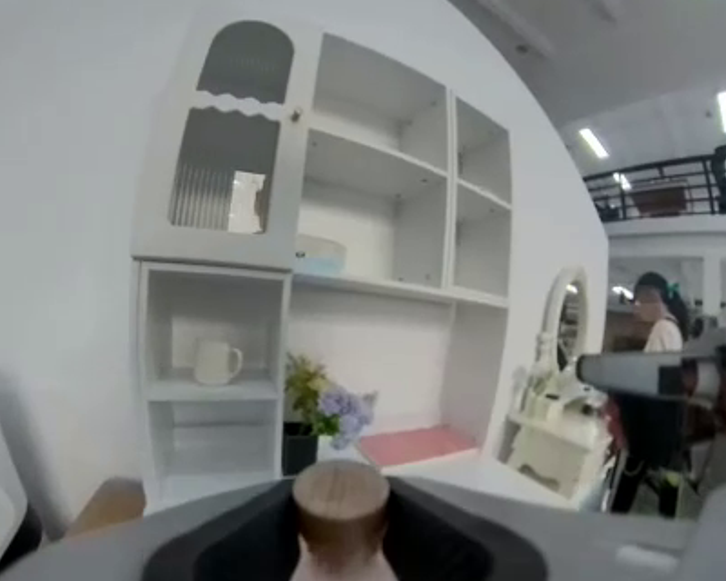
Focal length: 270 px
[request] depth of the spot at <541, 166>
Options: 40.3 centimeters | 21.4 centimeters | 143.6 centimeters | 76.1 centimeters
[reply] 143.6 centimeters
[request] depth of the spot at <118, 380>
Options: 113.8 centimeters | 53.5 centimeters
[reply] 53.5 centimeters
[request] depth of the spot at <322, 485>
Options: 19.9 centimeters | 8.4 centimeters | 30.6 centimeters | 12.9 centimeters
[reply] 8.4 centimeters
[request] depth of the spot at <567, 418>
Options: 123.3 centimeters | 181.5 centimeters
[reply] 123.3 centimeters
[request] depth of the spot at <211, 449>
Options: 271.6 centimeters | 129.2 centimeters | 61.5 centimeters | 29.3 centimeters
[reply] 61.5 centimeters
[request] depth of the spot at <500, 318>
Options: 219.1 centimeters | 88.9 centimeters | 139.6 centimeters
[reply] 88.9 centimeters
